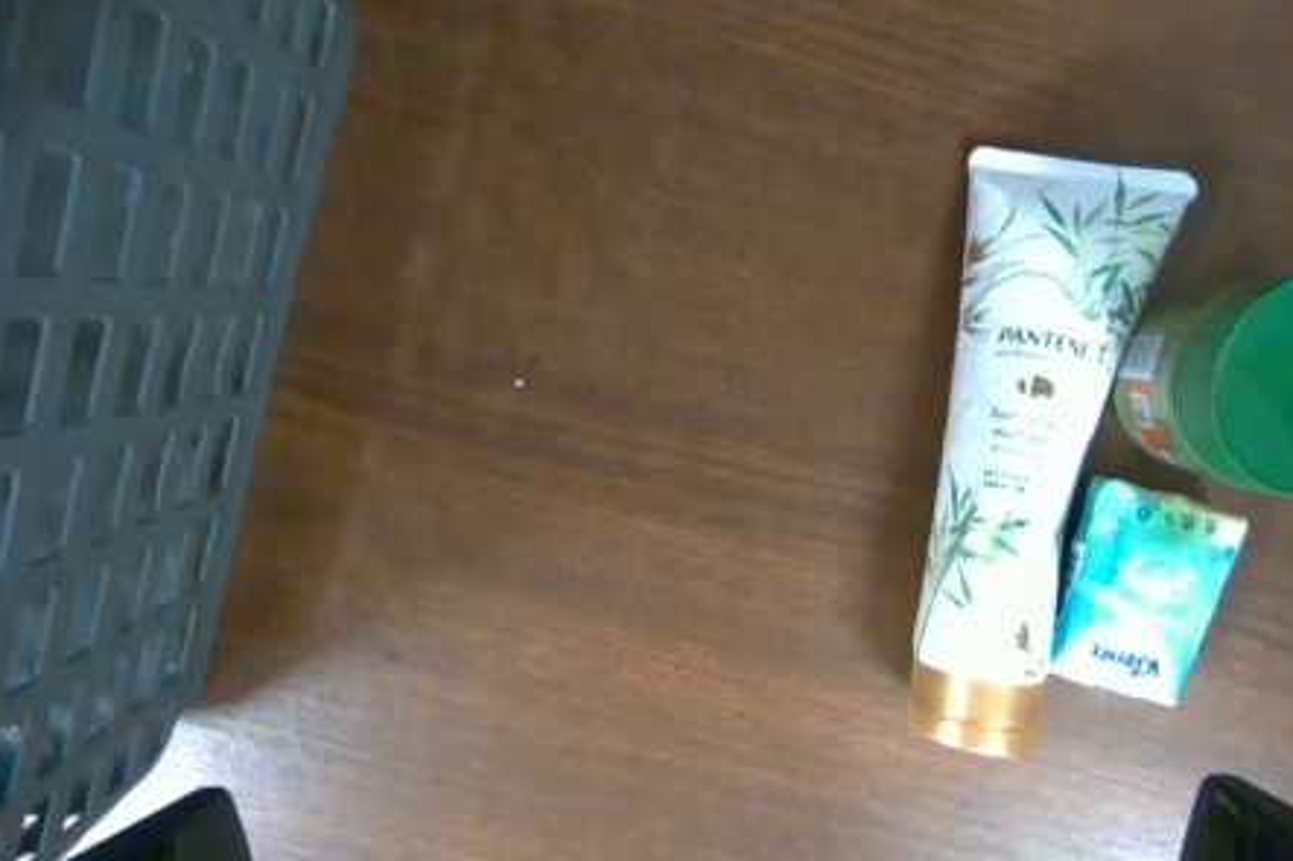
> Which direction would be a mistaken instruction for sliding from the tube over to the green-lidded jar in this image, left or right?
left
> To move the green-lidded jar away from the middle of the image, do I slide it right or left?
right
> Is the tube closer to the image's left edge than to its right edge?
no
